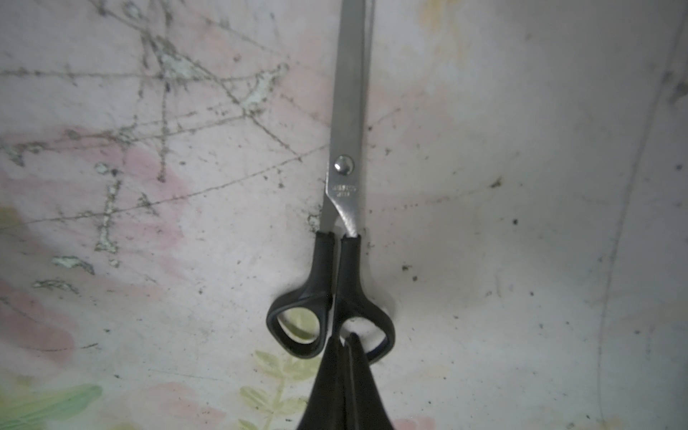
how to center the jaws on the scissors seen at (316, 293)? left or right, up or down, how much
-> left by 0.4 inches and up by 0.7 inches
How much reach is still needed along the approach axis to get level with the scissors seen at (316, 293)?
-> 0.4 inches
